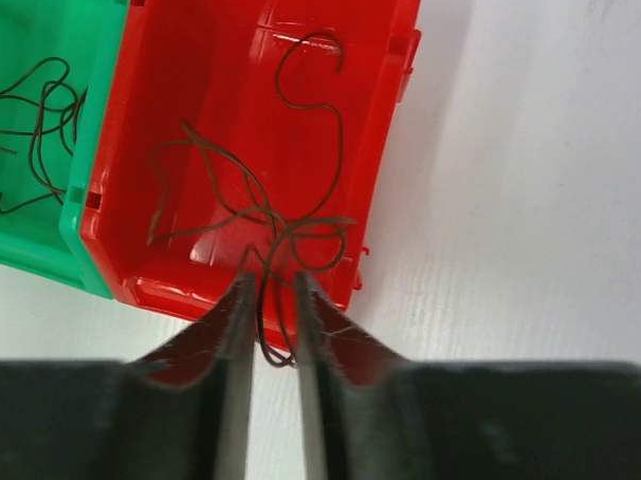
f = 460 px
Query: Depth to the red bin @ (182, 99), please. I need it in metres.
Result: It's 0.237 m away.
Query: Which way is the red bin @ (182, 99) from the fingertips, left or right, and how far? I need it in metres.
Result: From here, 0.048 m left.
